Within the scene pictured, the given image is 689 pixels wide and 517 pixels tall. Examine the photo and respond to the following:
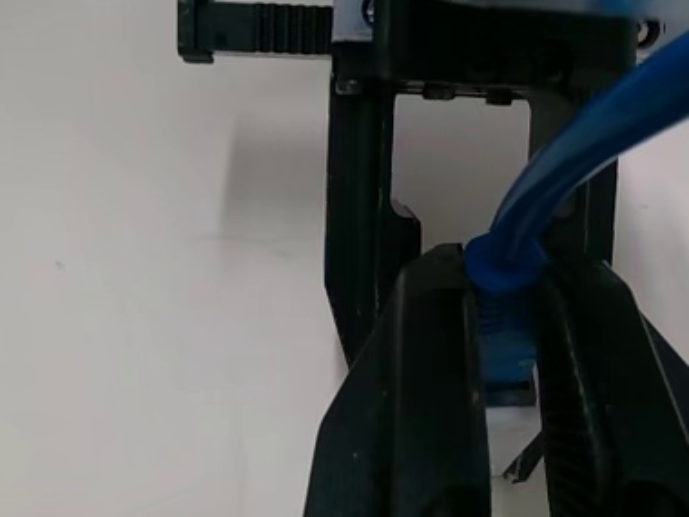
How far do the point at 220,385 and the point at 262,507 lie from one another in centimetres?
2.4

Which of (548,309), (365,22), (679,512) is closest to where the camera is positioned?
(679,512)

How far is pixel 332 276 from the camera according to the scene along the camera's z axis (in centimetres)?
12.1

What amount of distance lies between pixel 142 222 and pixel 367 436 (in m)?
0.11

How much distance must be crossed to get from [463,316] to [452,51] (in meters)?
0.04

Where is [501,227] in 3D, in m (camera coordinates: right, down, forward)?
(0.017, -0.003, 0.077)

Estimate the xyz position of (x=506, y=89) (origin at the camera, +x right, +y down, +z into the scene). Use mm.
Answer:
(25, -26, 108)

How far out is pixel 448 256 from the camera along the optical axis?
89 mm

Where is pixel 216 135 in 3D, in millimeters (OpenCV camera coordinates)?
(-29, -29, 170)

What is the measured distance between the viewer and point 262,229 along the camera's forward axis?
0.524 ft

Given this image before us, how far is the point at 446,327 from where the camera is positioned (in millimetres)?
73

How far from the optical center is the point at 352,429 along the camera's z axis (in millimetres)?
67

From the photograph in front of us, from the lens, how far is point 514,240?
0.08m

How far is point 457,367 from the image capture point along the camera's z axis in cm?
6.8

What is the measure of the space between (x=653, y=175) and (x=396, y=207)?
0.08 m

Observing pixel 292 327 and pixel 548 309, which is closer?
pixel 548 309

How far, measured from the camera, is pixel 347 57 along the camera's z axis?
4.35 inches

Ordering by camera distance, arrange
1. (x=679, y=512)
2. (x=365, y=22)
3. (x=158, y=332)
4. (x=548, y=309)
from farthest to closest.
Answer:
1. (x=158, y=332)
2. (x=365, y=22)
3. (x=548, y=309)
4. (x=679, y=512)

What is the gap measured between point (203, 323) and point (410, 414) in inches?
3.60

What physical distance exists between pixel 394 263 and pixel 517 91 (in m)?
0.03

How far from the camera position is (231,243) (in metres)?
0.16

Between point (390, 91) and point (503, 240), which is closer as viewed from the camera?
point (503, 240)
